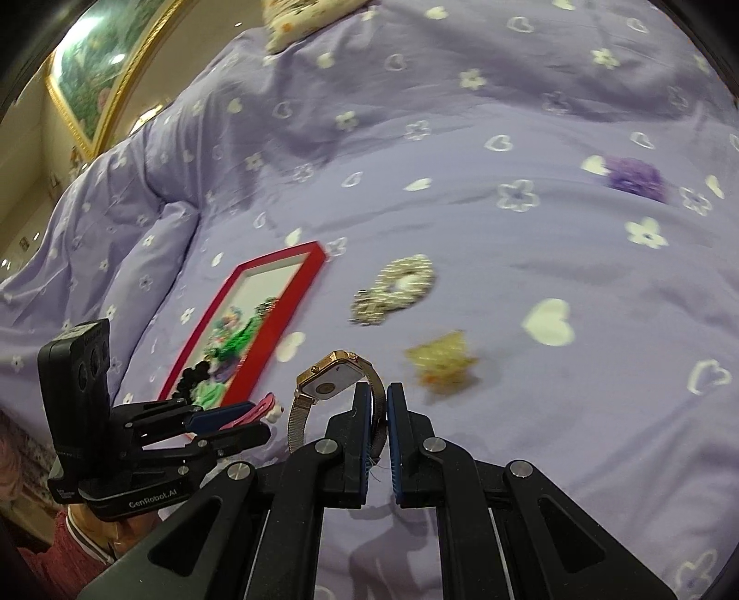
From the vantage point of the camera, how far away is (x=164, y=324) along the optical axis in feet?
1.806

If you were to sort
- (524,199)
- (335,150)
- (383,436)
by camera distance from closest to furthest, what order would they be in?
(383,436) < (524,199) < (335,150)

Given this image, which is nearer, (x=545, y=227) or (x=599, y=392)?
(x=599, y=392)

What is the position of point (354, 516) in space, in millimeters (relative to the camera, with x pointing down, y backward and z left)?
(119, -140, 12)

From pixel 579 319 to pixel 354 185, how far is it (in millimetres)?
385

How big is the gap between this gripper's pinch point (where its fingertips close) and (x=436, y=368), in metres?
0.058

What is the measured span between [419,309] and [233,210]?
0.607 metres

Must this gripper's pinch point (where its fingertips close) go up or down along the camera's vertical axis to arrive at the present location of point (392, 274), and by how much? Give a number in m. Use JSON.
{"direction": "up", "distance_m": 0.079}

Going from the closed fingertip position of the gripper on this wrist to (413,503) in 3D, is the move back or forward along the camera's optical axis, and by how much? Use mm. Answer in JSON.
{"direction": "back", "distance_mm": 66}

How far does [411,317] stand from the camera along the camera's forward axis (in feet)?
0.785

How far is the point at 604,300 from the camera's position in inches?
6.27

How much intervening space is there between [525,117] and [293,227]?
0.443 m

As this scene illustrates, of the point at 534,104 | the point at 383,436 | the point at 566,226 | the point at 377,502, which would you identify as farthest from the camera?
the point at 534,104

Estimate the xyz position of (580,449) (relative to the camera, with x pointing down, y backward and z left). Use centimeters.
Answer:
(7.4, -11.6, -11.5)

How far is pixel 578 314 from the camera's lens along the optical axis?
16.7 centimetres

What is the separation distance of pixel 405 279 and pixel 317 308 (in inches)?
4.12

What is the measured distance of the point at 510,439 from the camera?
144 mm

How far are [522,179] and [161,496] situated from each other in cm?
39.5

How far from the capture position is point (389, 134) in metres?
0.429

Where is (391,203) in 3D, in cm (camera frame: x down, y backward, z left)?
(-15.1, -35.7, -2.2)

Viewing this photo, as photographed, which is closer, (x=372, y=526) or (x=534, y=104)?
(x=372, y=526)

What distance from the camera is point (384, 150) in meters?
0.434

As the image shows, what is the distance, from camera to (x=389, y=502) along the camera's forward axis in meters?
0.142

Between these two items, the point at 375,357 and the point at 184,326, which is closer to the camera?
the point at 375,357

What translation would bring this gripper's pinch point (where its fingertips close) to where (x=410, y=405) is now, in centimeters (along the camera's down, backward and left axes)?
(2.4, -6.1, -2.3)

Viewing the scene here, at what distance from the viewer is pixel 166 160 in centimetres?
59.5

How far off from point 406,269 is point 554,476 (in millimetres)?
218
